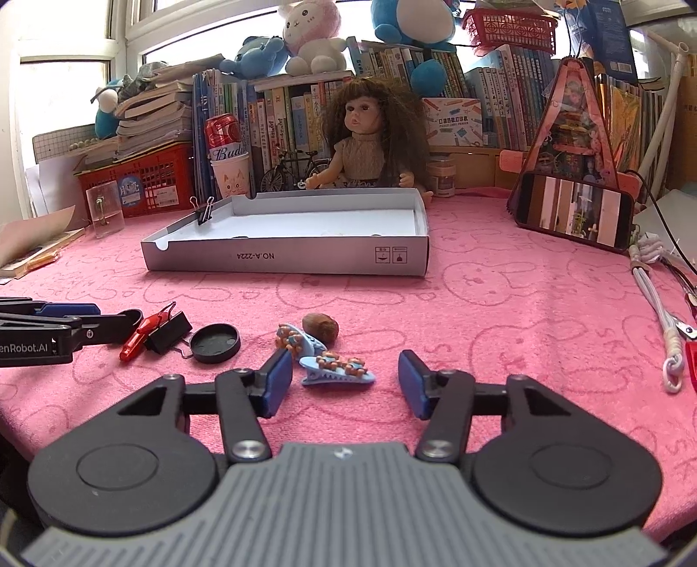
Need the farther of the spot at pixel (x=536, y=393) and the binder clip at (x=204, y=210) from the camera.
the binder clip at (x=204, y=210)
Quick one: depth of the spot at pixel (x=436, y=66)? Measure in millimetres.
508 mm
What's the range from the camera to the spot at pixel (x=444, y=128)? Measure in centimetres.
55.2 cm
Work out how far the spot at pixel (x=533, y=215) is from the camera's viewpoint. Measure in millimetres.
372 mm
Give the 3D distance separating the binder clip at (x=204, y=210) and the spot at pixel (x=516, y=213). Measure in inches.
17.0 in
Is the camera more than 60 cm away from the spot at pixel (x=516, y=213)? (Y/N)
N
